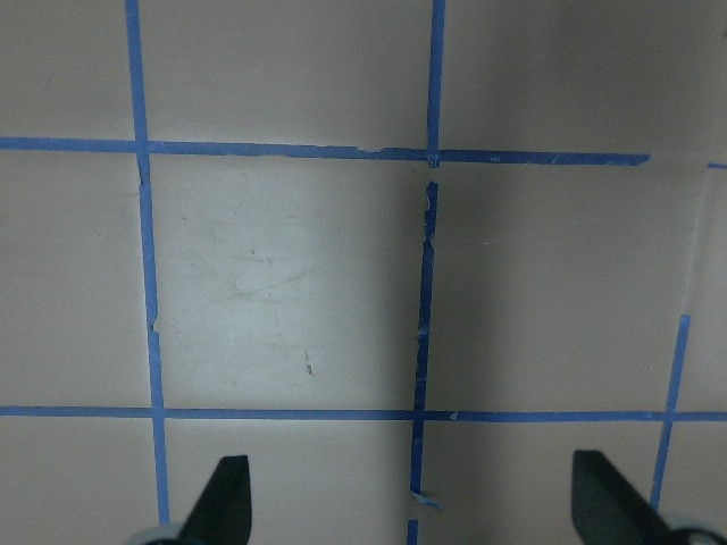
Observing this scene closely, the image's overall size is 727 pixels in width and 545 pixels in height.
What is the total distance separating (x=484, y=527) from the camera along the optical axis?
1.717 feet

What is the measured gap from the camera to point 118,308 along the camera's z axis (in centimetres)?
46.0

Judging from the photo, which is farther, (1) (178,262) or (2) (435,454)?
(2) (435,454)

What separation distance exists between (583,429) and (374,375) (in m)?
0.21

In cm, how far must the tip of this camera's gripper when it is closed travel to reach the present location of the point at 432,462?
36.9

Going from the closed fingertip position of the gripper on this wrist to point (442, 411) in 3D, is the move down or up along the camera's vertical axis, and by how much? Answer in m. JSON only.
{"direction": "down", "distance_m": 0.071}

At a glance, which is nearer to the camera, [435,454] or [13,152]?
[13,152]

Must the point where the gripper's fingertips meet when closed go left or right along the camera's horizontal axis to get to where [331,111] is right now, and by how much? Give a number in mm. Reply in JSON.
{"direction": "left", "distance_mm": 41}

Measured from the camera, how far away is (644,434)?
50.6 centimetres

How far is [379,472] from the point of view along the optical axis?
1.658 ft

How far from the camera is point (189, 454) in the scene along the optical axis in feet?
1.62

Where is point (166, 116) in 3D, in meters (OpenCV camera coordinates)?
(-0.162, -0.128, 0.426)

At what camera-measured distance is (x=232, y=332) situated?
0.47m

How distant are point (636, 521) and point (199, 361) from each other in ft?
1.38

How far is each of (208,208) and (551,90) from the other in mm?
300

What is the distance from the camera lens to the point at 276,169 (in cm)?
43.8

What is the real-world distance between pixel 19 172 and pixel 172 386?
220 millimetres

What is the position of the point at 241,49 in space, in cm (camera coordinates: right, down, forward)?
(-9.9, -17.8, 41.7)

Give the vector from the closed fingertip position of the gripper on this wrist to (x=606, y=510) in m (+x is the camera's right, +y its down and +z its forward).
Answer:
(0.044, -0.002, -0.036)

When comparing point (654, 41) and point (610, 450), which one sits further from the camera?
point (610, 450)

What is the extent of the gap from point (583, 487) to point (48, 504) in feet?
1.76

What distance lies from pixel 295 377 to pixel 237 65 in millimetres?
271

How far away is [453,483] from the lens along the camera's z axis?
1.676 feet

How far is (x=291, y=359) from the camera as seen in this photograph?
1.563 ft

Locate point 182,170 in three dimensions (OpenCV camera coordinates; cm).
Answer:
(-15.2, -8.6, 43.6)
